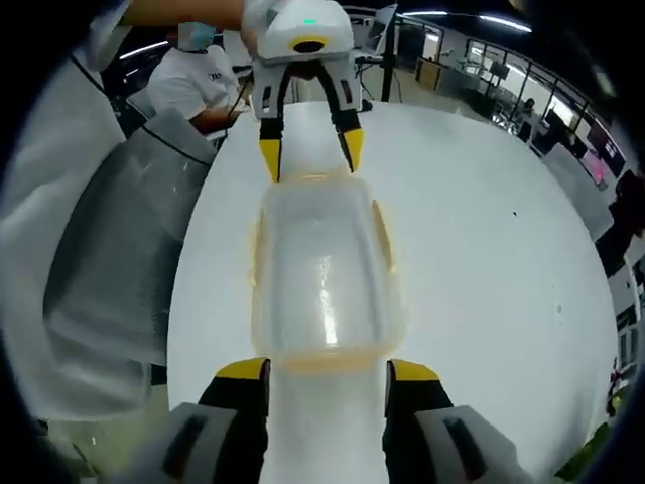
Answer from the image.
Prompt: The container seen at (320, 272) is how far from the camera? Roughly is fine.
Response: Around 24cm.

Prompt: How much distance separates the camera from the point at (370, 350)? Roughly is fine.
Response: Around 19cm.

Prompt: What distance separates the point at (307, 236) from the camera? Roughly is fine.
Response: Around 26cm.

Prompt: Could you figure out which of the point at (414, 348) and the worktop seen at (485, 262) is farther away?
Response: The worktop seen at (485, 262).

Prompt: Range to the point at (203, 158)? Roughly is fine.
Response: Around 37cm.

